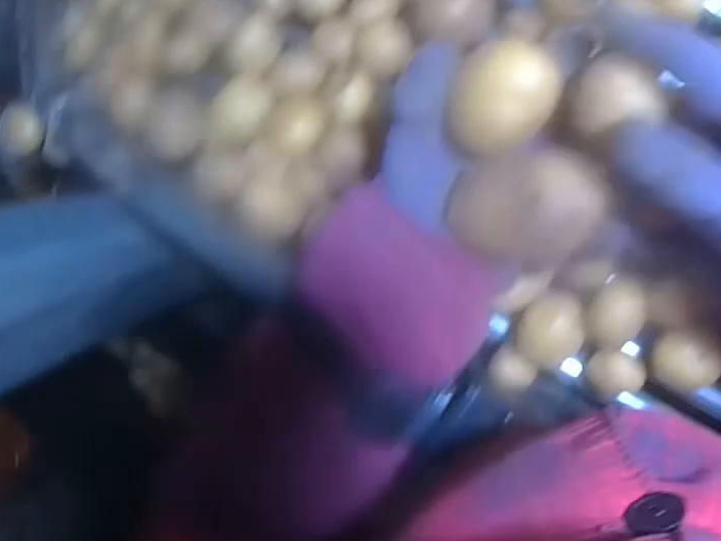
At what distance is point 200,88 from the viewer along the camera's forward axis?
0.405m

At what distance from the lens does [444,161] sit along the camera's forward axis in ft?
0.907

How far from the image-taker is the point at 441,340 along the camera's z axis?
290mm

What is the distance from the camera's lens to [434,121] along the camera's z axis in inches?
10.71

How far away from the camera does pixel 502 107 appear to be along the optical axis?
0.805 feet

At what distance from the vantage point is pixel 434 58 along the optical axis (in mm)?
265

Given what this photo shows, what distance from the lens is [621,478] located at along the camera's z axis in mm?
199

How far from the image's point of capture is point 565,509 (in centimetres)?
19.9

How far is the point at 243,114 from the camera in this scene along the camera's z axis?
0.397 metres
